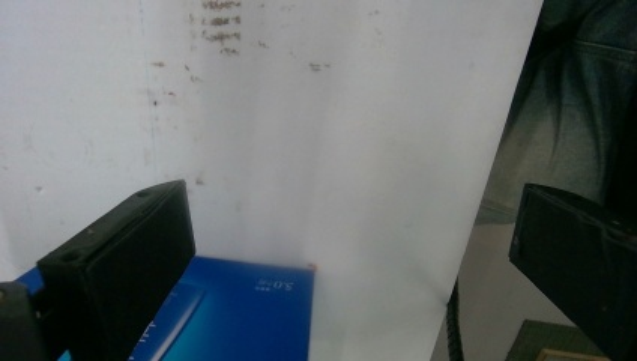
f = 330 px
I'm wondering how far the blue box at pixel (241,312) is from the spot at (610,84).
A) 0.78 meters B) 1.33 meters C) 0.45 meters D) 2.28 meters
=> C
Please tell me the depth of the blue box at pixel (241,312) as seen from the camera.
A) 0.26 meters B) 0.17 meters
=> A
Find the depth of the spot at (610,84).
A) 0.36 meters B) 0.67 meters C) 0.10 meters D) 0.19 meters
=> A
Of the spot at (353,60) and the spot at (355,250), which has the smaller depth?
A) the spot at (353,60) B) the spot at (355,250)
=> A
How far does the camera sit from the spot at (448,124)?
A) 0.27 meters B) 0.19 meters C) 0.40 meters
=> A
